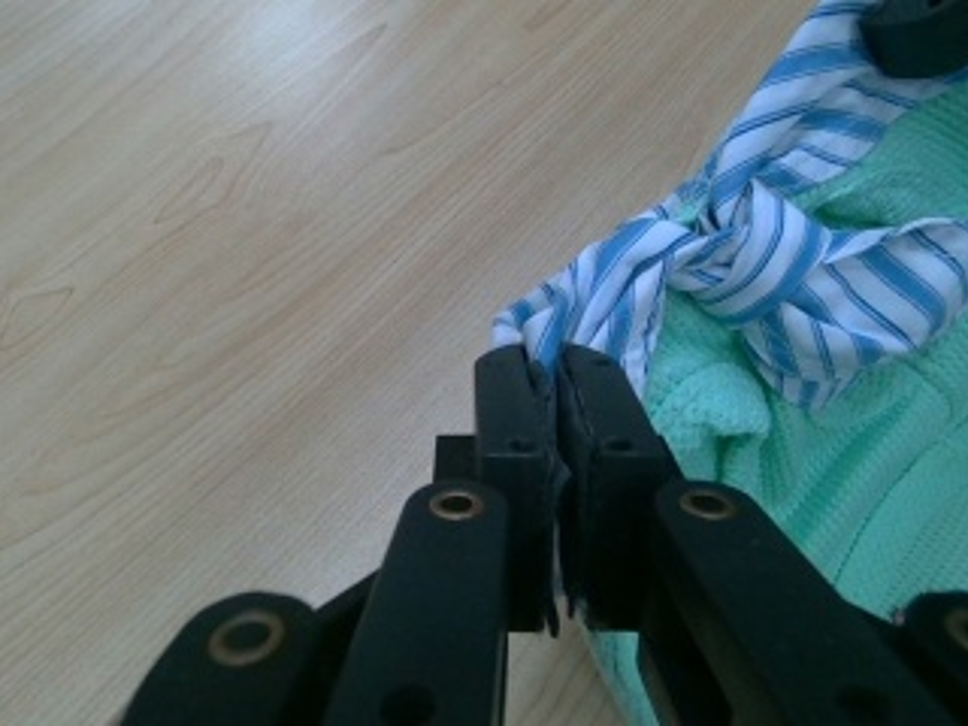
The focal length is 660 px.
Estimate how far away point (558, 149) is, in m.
0.256
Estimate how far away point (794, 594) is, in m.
0.056
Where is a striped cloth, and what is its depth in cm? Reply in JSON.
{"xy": [833, 297], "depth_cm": 11.0}
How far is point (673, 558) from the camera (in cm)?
6.4
